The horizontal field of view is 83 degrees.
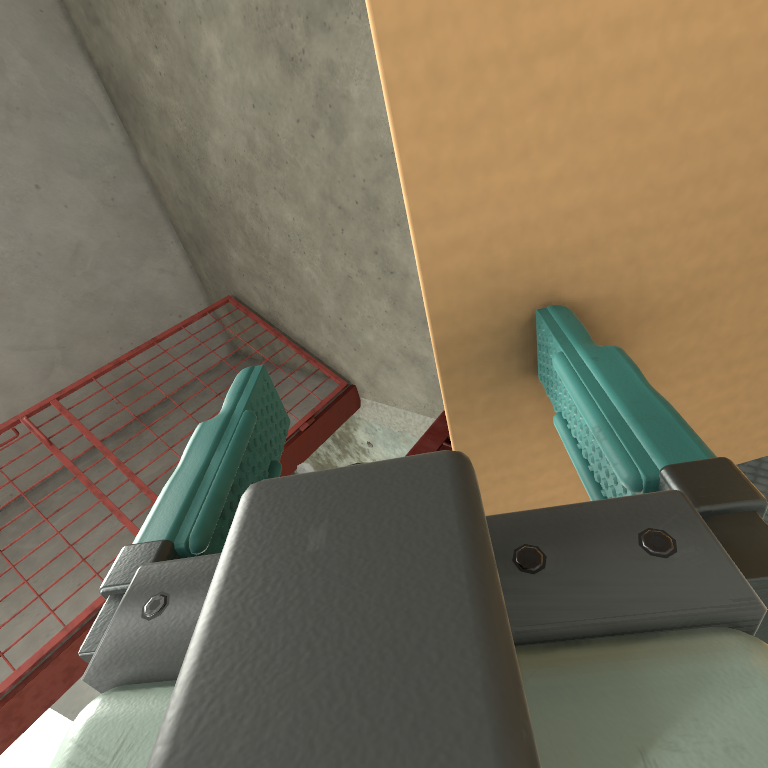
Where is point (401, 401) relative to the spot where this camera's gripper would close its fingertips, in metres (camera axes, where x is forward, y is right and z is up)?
(1.908, 0.076, -0.088)

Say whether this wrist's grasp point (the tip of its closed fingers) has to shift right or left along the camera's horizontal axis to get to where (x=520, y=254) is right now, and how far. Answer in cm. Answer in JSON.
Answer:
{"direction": "right", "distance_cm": 3.5}

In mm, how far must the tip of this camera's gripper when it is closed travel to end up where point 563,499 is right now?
104

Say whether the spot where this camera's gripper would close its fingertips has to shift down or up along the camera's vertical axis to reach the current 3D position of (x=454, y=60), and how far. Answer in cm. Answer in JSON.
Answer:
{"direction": "up", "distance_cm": 7.2}

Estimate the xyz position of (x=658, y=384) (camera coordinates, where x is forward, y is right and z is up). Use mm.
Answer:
(171, 108, 0)

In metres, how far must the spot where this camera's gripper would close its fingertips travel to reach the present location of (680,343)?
0.104

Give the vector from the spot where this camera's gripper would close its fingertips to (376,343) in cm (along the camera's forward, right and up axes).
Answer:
(176.8, -4.0, 17.4)

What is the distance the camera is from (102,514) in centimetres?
186.5

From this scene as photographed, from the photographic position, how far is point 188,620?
0.069m

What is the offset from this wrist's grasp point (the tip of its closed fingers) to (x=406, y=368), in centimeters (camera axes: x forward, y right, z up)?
(174.4, 9.2, 6.3)

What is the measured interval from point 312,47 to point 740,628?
5.376ft

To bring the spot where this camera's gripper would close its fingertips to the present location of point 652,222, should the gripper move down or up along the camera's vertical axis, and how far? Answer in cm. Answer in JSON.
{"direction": "up", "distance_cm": 4.5}

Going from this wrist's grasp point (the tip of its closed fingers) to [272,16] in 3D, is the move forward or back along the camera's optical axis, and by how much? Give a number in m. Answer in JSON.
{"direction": "forward", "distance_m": 1.161}

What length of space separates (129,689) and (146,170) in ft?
8.921

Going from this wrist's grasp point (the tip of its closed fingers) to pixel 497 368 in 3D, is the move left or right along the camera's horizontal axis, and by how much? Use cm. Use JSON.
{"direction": "right", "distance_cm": 3.4}

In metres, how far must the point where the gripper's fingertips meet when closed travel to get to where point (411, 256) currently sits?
1.445

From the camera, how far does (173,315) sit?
8.194 feet

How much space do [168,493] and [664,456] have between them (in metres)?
0.112

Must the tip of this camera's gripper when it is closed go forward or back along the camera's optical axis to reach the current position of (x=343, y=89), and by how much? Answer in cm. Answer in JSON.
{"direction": "forward", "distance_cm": 116.0}

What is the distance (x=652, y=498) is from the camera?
2.65 inches
